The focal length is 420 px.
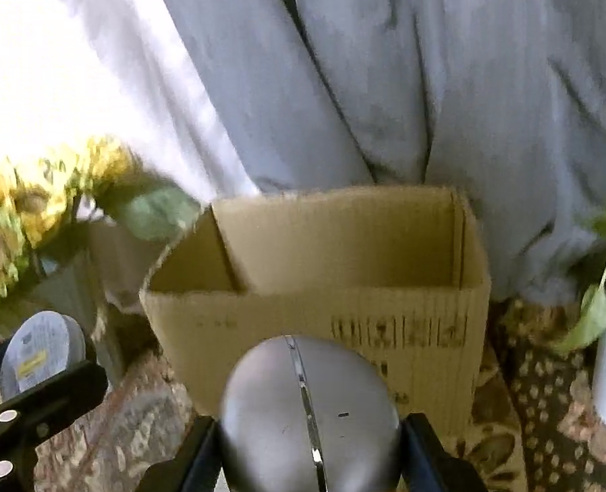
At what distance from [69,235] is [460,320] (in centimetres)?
33.4

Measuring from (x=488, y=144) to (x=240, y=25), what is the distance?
0.686 feet

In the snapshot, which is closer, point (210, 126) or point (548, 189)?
point (548, 189)

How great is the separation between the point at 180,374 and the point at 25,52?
39.1 centimetres

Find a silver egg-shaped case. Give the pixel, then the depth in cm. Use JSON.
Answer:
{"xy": [310, 450], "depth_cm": 9.5}

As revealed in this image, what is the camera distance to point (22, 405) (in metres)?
0.10

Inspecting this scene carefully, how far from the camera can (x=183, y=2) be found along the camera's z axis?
0.31 meters

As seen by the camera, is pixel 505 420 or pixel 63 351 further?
pixel 505 420

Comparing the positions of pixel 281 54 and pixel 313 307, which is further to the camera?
pixel 281 54

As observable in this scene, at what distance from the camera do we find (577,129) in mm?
327

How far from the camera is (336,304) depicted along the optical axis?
0.24 metres

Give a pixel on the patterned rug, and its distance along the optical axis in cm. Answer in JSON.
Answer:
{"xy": [572, 487], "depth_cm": 22.3}

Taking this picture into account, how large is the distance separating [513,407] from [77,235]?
1.382 ft

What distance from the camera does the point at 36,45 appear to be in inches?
13.53

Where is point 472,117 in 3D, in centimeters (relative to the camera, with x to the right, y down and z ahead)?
(12.2, -9.8, 27.9)

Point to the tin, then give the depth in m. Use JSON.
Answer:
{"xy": [42, 351], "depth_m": 0.138}

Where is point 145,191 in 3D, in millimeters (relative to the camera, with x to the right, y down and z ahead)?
(-156, -59, 395)

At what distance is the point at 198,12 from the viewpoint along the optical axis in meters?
0.31

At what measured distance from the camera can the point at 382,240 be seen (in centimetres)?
37.6

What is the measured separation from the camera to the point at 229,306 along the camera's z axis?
25.8cm

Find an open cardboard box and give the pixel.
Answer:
(322, 285)
